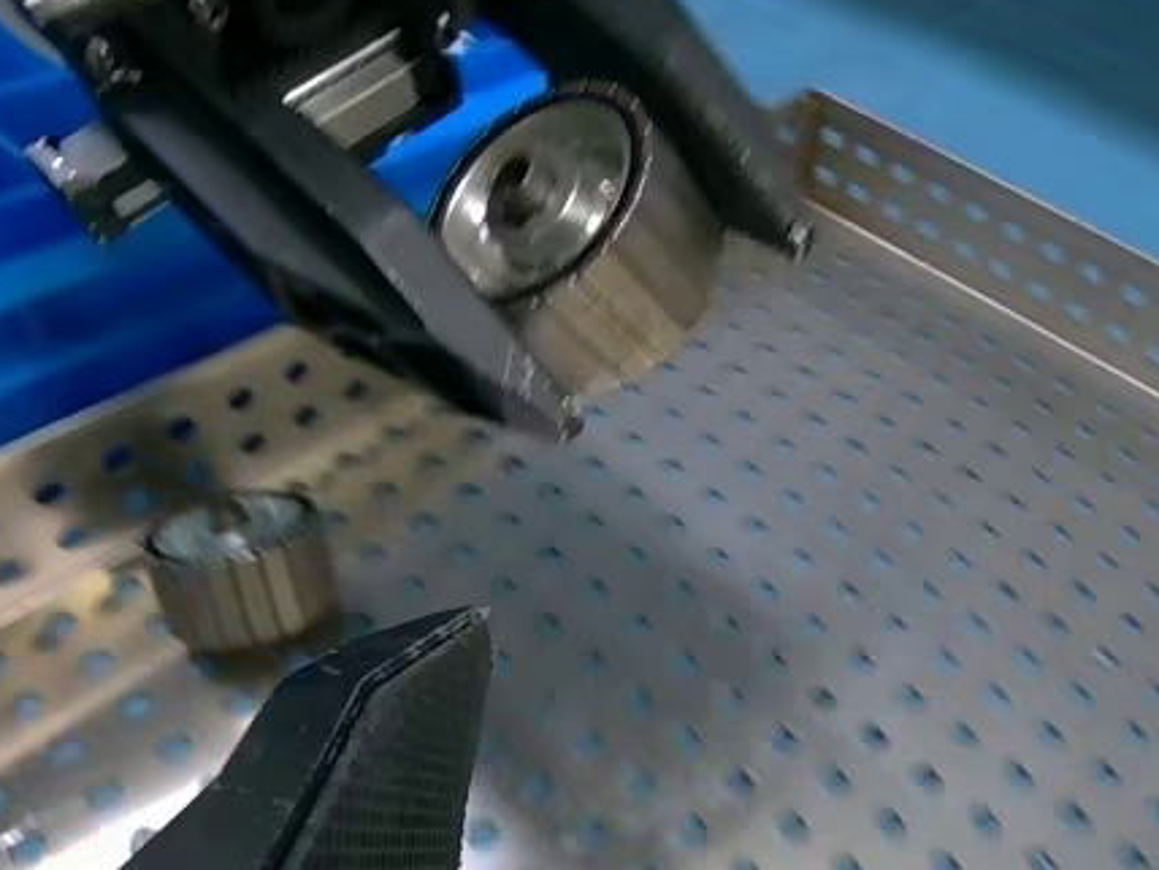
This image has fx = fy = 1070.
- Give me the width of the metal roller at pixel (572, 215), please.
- 36 mm
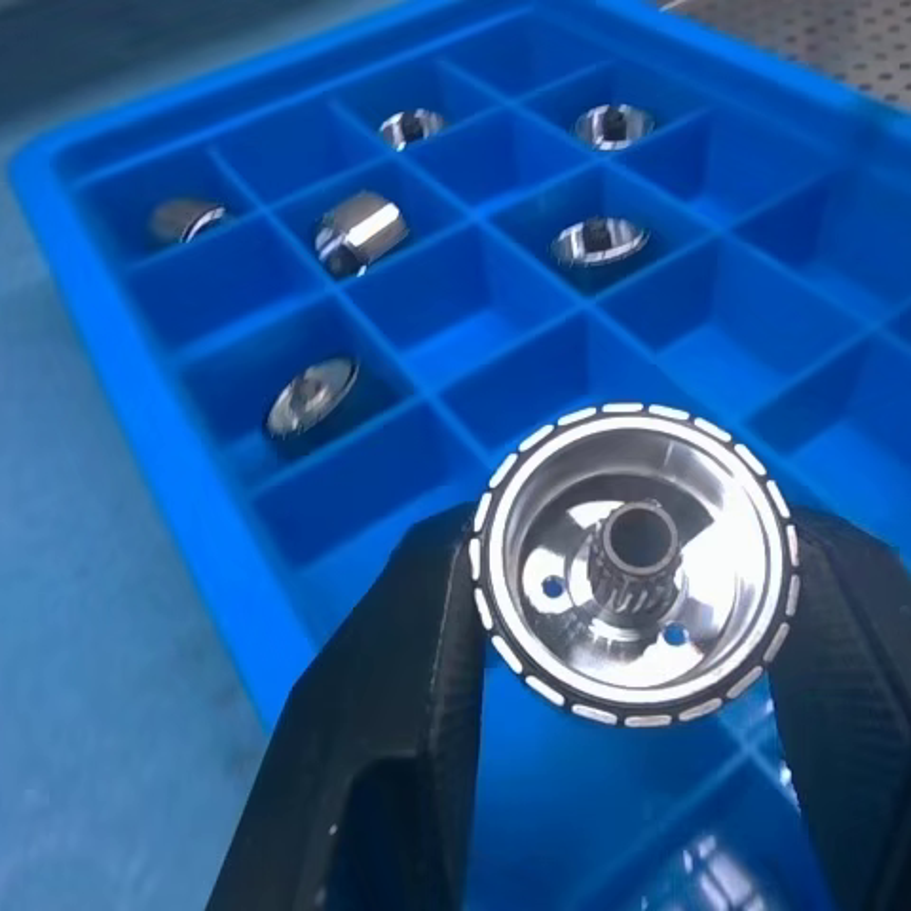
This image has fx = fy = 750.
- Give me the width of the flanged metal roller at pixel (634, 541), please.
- 36 mm
